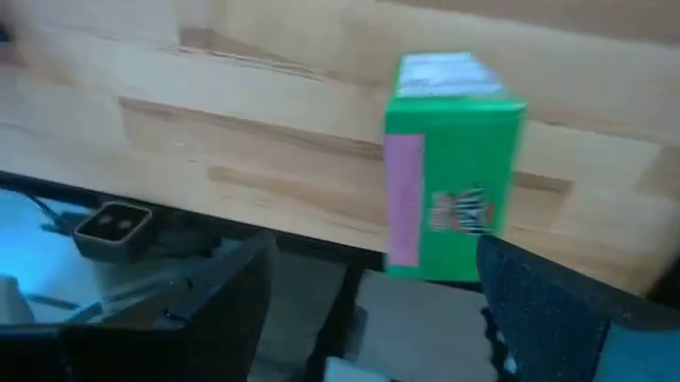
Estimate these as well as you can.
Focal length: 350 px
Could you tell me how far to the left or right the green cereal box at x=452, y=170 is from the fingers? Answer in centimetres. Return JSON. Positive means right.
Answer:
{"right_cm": 2.3}
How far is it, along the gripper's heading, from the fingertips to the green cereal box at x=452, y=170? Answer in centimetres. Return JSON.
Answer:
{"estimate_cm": 1.0}
